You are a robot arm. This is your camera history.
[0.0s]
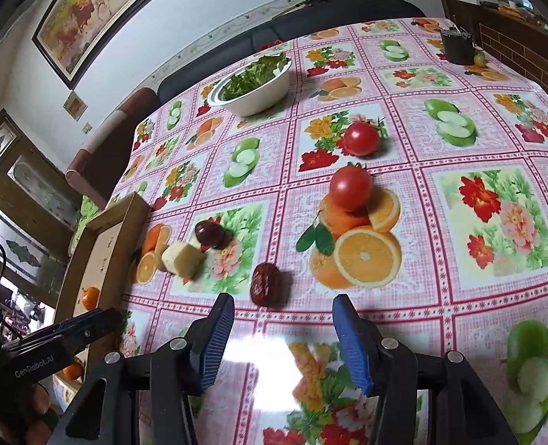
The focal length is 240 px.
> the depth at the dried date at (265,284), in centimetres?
around 15.0 cm
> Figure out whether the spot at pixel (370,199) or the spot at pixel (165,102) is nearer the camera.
the spot at pixel (370,199)
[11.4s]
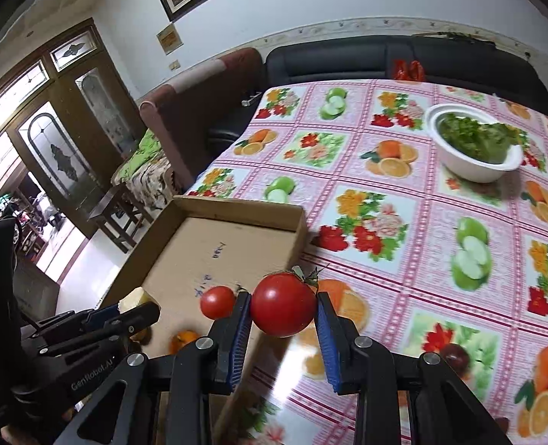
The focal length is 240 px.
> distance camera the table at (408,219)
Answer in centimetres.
around 22.0 cm
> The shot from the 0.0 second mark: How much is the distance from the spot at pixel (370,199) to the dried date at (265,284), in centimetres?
around 10.2 cm
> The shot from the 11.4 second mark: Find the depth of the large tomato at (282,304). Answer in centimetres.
around 10.3 cm
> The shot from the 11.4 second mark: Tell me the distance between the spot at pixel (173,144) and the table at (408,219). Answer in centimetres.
around 127.5 cm
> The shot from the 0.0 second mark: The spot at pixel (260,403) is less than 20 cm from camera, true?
yes
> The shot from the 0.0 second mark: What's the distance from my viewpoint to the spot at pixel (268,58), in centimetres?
around 29.4 cm
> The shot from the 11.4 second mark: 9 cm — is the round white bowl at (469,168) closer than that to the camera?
no
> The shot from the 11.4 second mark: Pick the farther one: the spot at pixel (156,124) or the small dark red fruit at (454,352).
the spot at pixel (156,124)
